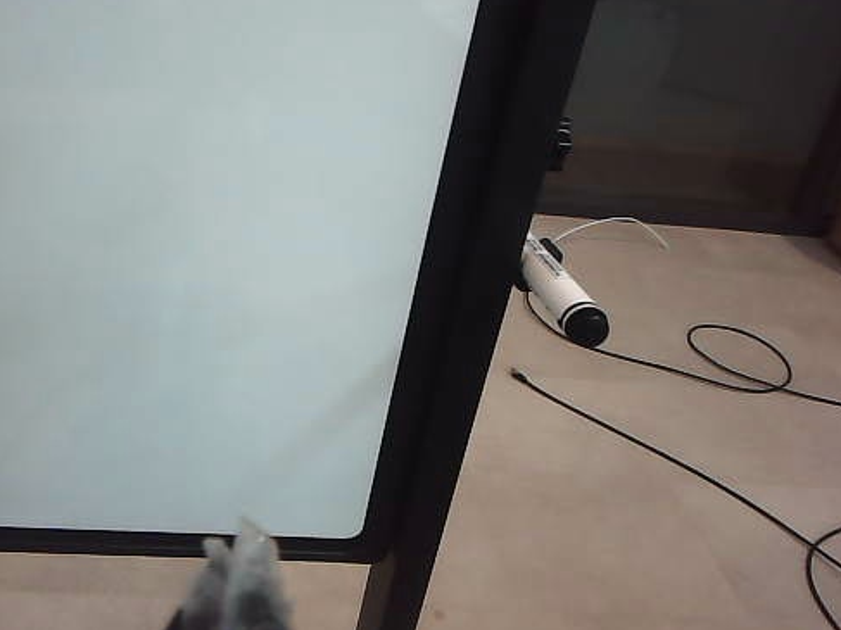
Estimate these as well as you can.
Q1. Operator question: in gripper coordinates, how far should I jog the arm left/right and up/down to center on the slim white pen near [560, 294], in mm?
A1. Move 97 mm to the right and 76 mm down.

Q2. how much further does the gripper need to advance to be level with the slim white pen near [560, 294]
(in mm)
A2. 178 mm along the approach axis.

